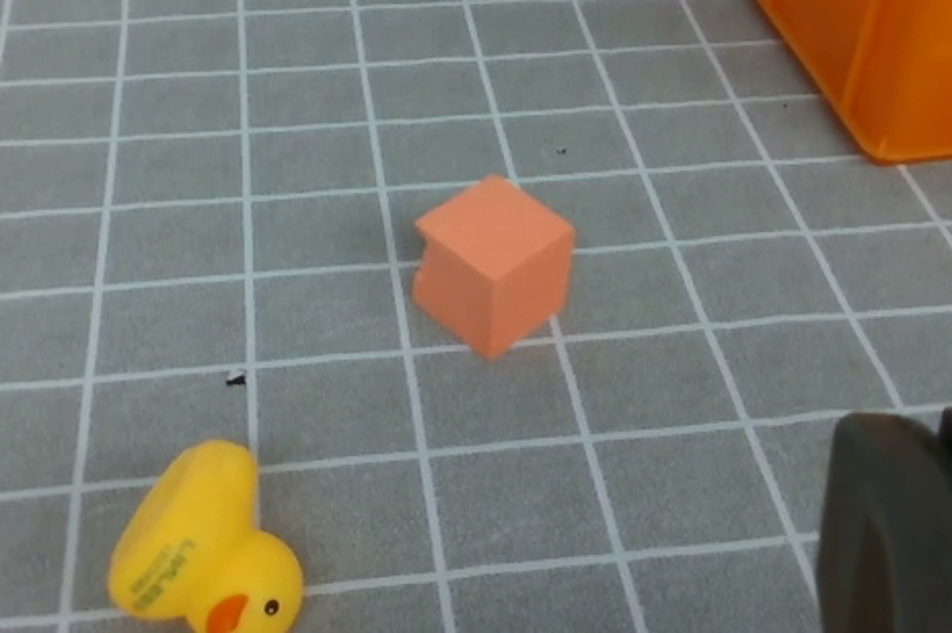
1. For my lab report, what is the width of the duck at column 206, row 580 (cm)? No need to be exact.
4 centimetres
2. I'm curious how wide the orange cube at column 492, row 264 is. Report lengths in cm. No need to be exact.
5 centimetres
3. How far back from the lens is the orange cube at column 492, row 264 (cm)? No need to be exact.
37 centimetres
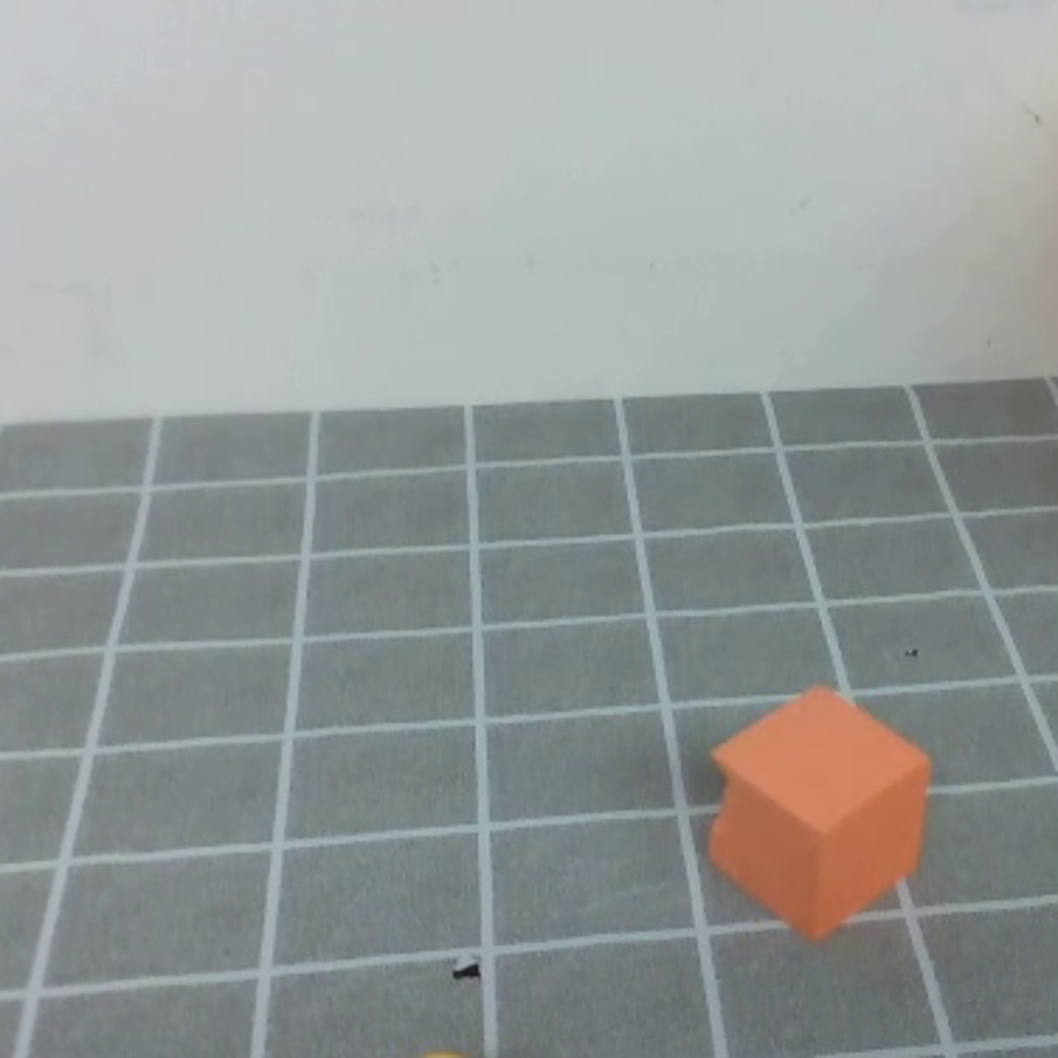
4. How far back from the lens is the orange cube at column 817, row 806 (cm)? No need to be exact.
37 centimetres
